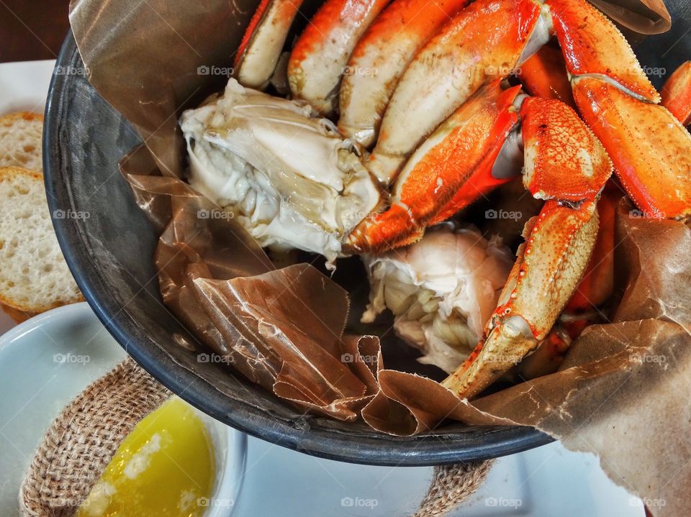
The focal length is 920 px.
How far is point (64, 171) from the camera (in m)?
0.36
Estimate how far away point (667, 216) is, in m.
0.36
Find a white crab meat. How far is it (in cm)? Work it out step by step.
Position in the image: (278, 170)
Edges: (187, 111), (357, 223)
Apparent span = sqrt((357 - 187)^2 + (223 - 111)^2) = 204 px
True span ≈ 9.1 cm
Depth = focal length * true span / apparent span = 920 * 9.1 / 204 = 41.0 cm
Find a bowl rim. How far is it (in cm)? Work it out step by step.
Position in the image: (205, 390)
Edges: (47, 196), (486, 459)
Apparent span = sqrt((486 - 47)^2 + (459 - 196)^2) = 512 px
True span ≈ 18.9 cm
Depth = focal length * true span / apparent span = 920 * 18.9 / 512 = 34.0 cm
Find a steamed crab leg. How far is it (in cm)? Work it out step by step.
Position in the image: (547, 234)
Edges: (493, 381), (497, 81)
Apparent span = sqrt((497 - 493)^2 + (381 - 81)^2) = 300 px
True span ≈ 12.0 cm
Depth = focal length * true span / apparent span = 920 * 12.0 / 300 = 36.8 cm
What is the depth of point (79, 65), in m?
0.37
